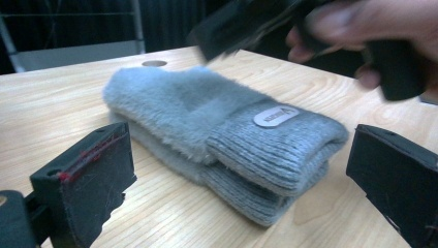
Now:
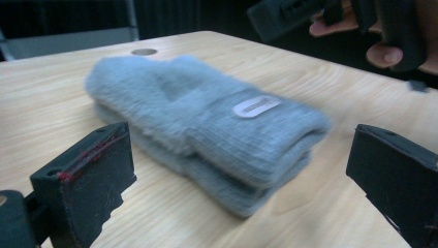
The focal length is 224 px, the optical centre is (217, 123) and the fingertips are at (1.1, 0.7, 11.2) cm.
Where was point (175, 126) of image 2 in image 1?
[195, 135]
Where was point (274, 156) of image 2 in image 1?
[298, 165]
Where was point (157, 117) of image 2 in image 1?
[177, 126]
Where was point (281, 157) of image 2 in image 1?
[305, 166]
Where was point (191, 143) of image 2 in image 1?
[212, 151]
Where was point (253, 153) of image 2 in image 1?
[277, 162]
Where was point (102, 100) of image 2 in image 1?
[121, 110]
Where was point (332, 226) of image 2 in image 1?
[354, 237]
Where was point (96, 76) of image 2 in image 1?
[115, 86]
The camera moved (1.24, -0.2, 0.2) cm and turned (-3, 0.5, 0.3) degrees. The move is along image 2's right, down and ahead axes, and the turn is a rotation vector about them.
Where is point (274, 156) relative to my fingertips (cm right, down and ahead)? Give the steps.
In image 1: (298, 165)
Lens distortion: small
Without the rotation = (298, 165) rotated by (3, -0.5, -0.3) degrees = (295, 152)
Parallax in x = 295 - 274 = 21 px
Pixels from centre = 295 - 217 = 78 px
Depth = (focal length × move right - pixels from centre × move ahead) / parallax = (224 × 1.24 - 78 × 0.2) / 21 = (277.76 - 15.6) / 21 = 262.16 / 21 = 12.5 cm
Right of the camera = (x - centre x) × depth / focal length = (274 - 217) × 12.5 / 224 = 3.2 cm
Down from the camera = (y - centre y) × depth / focal length = (156 - 123) × 12.5 / 224 = 1.8 cm
Offset = (right, down, depth) - fingertips = (3.2, 1.8, 12.5) - (1.1, 0.7, 11.2) = (2.1, 1.1, 1.3) cm
If I closed now, would that point be between the fingertips? maybe
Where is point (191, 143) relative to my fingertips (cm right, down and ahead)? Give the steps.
In image 1: (212, 151)
Lens distortion: small
Without the rotation = (212, 151) rotated by (3, -0.5, -0.3) degrees = (210, 139)
Parallax in x = 210 - 191 = 19 px
Pixels from centre = 210 - 217 = -7 px
Depth = (focal length × move right - pixels from centre × move ahead) / parallax = (224 × 1.24 - (-7) × 0.2) / 19 = (277.76 - (-1.4)) / 19 = 279.16 / 19 = 14.7 cm
Right of the camera = (x - centre x) × depth / focal length = (191 - 217) × 14.7 / 224 = -1.7 cm
Down from the camera = (y - centre y) × depth / focal length = (143 - 123) × 14.7 / 224 = 1.3 cm
Offset = (right, down, depth) - fingertips = (-1.7, 1.3, 14.7) - (1.1, 0.7, 11.2) = (-2.8, 0.6, 3.5) cm
If I closed now, would that point be between the fingertips? no
